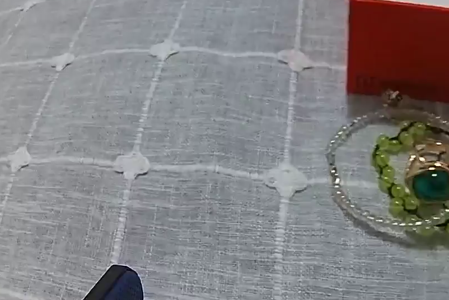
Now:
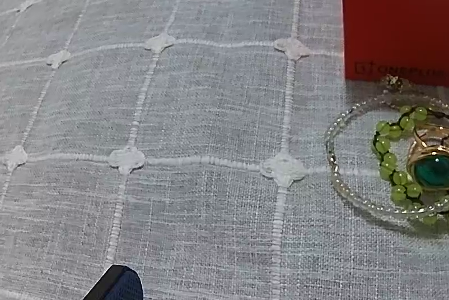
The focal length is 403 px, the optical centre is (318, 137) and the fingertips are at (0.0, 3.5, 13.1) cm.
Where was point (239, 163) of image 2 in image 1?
[243, 172]
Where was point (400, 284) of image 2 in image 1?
[396, 292]
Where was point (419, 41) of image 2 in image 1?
[419, 58]
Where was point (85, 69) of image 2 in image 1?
[89, 73]
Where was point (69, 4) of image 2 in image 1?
[73, 5]
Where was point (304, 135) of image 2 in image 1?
[306, 146]
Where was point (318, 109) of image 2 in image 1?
[320, 121]
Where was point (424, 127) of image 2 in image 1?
[422, 141]
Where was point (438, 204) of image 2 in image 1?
[434, 217]
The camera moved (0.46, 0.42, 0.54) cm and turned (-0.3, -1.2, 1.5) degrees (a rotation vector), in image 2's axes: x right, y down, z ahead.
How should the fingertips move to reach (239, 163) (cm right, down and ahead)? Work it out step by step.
Match in image 1: (243, 172)
Lens distortion: small
Corrected for the turn = (243, 172) rotated by (0.3, 1.2, -1.5) degrees = (253, 172)
Shift in x = 253 - 239 = 14 px
Pixels from centre = 253 - 318 = -65 px
Depth = (focal length × move right - pixels from centre × move ahead) / shift = (403 × 0.46 - (-65) × 0.54) / 14 = (185.38 - (-35.1)) / 14 = 220.48 / 14 = 15.7 cm
Right of the camera = (x - centre x) × depth / focal length = (239 - 318) × 15.7 / 403 = -3.1 cm
Down from the camera = (y - centre y) × depth / focal length = (163 - 137) × 15.7 / 403 = 1.0 cm
Offset = (right, down, depth) - fingertips = (-3.1, 1.0, 15.7) - (0.0, 3.5, 13.1) = (-3.1, -2.5, 2.6) cm
Would closing now pinch that exact spot? no
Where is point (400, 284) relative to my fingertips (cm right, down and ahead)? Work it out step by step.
Match in image 1: (396, 292)
Lens distortion: too large to triangulate
Estimated depth ≈ 13.6 cm
Right of the camera ≈ 2.9 cm
Down from the camera ≈ 5.2 cm
Offset = (right, down, depth) - fingertips = (2.9, 5.2, 13.6) - (0.0, 3.5, 13.1) = (2.9, 1.7, 0.5) cm
Would closing now pinch that exact spot? no
